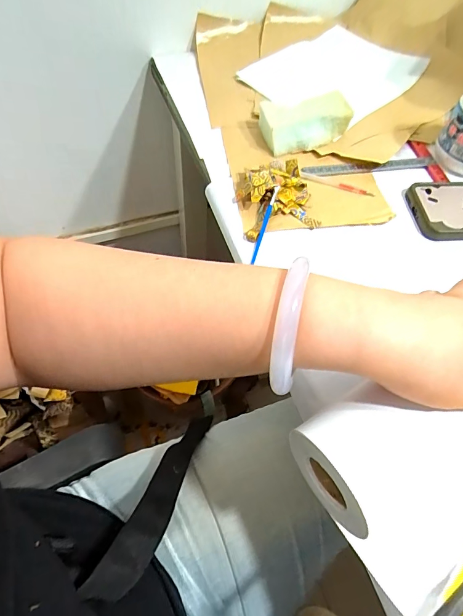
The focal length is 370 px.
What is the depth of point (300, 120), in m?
0.431
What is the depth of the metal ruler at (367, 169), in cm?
44.4
